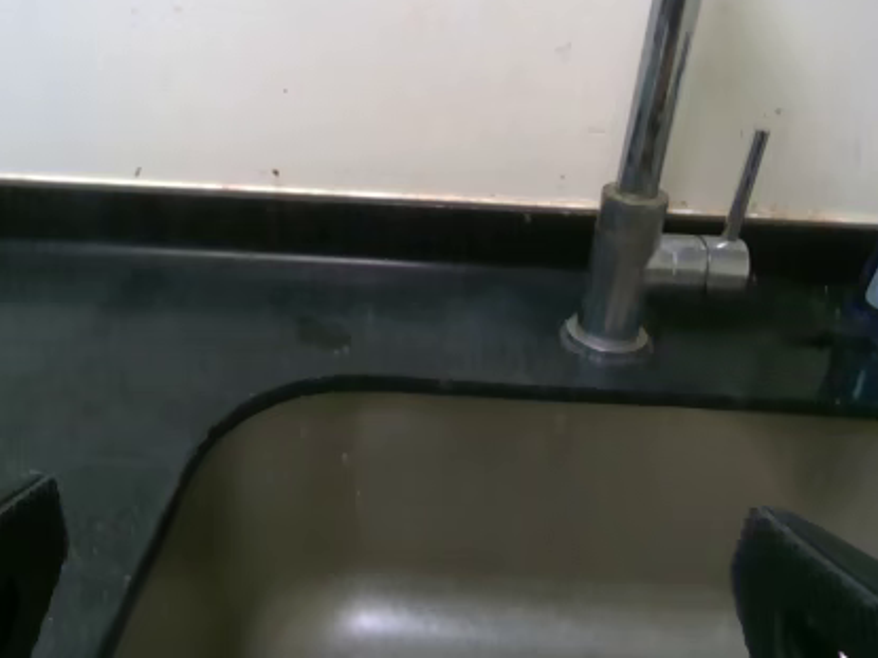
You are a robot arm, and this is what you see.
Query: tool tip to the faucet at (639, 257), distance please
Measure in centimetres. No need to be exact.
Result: ~31 centimetres.
